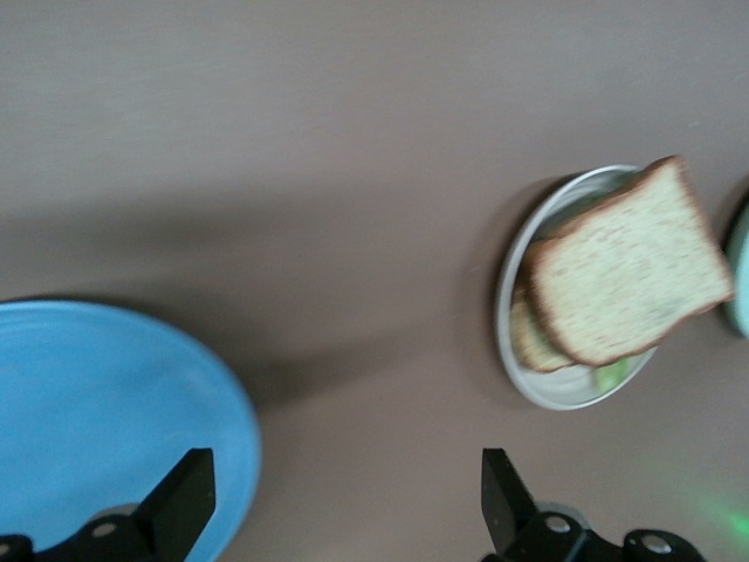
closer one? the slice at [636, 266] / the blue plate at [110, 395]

the blue plate

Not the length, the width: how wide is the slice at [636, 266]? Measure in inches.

about 6 inches

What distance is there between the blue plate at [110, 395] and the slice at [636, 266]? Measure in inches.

about 14 inches

